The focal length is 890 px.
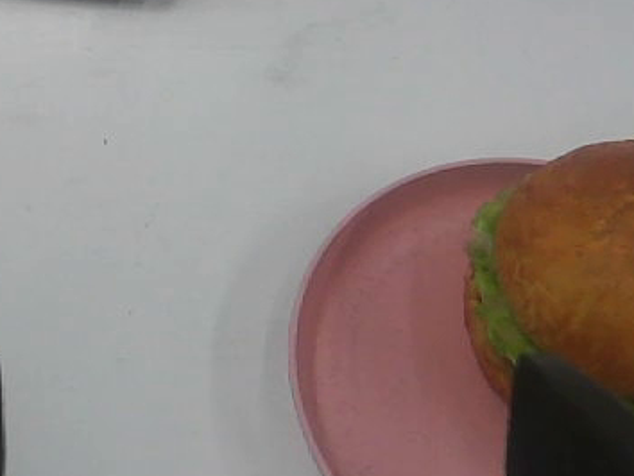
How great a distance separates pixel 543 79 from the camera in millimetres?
499

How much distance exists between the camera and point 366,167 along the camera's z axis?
45.4 centimetres

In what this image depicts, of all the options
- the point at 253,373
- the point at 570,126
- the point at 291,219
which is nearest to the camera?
the point at 253,373

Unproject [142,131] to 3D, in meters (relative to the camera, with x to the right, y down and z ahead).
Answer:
(-0.091, -0.056, 0.461)

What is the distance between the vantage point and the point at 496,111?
18.96 inches

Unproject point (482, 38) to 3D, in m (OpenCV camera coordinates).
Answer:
(0.095, -0.115, 0.518)

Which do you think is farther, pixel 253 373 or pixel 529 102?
pixel 529 102

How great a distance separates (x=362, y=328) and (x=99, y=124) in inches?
7.13

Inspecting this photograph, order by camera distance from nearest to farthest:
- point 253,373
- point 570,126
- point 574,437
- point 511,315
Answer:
point 574,437 → point 511,315 → point 253,373 → point 570,126

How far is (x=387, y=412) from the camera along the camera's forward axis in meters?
0.369

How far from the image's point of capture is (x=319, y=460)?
1.127ft

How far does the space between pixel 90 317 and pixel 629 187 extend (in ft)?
0.747

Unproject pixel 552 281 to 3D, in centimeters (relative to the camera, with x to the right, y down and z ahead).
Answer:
(8.3, 1.5, 32.5)

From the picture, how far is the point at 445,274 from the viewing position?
40.9 centimetres

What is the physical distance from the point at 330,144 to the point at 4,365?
19.3 centimetres

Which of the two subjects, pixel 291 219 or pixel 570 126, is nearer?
pixel 291 219

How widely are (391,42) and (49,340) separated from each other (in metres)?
0.256

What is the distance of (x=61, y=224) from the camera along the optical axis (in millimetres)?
422

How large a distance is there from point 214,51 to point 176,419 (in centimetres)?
22.3

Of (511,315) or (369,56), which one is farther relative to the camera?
(369,56)

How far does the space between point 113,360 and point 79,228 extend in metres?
0.074

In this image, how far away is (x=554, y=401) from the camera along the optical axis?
0.110 metres

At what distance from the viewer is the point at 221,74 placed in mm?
489
